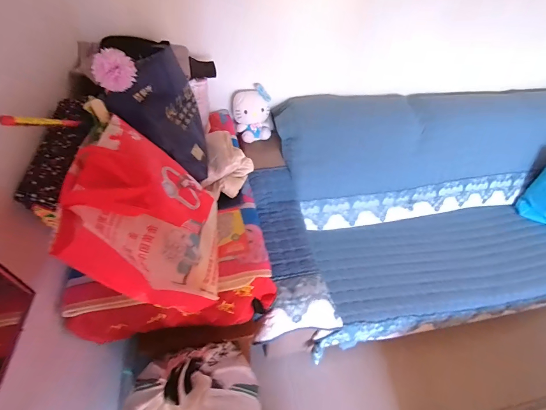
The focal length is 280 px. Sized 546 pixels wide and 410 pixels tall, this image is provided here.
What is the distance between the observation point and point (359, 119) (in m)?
1.156

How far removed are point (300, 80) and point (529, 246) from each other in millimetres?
1274

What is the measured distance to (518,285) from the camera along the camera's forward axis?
3.501 feet

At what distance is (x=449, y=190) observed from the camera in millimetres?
1277

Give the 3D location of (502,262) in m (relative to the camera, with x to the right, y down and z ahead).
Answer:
(0.912, 0.227, 1.125)

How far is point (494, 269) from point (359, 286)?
53.8 centimetres

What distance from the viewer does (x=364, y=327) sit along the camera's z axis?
3.340 ft

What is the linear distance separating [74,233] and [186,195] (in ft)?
0.919

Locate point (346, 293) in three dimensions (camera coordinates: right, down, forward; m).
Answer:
(0.272, 0.331, 1.057)

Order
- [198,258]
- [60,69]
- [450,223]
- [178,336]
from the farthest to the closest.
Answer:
1. [450,223]
2. [178,336]
3. [60,69]
4. [198,258]

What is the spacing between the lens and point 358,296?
1055 millimetres

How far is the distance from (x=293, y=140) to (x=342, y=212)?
0.384 metres

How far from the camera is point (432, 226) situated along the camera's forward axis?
1276 millimetres

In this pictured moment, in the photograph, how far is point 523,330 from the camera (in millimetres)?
1376

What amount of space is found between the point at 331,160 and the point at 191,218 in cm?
70.9

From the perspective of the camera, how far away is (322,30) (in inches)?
53.68

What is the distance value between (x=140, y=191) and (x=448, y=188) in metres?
1.263

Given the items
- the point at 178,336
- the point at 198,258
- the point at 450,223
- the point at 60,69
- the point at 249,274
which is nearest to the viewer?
the point at 198,258

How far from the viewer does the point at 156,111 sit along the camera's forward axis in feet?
2.354

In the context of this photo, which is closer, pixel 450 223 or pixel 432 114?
pixel 432 114

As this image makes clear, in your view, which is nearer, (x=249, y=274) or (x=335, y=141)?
(x=249, y=274)

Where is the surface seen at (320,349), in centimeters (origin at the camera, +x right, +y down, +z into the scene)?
(17.1, 51.9, 102.1)
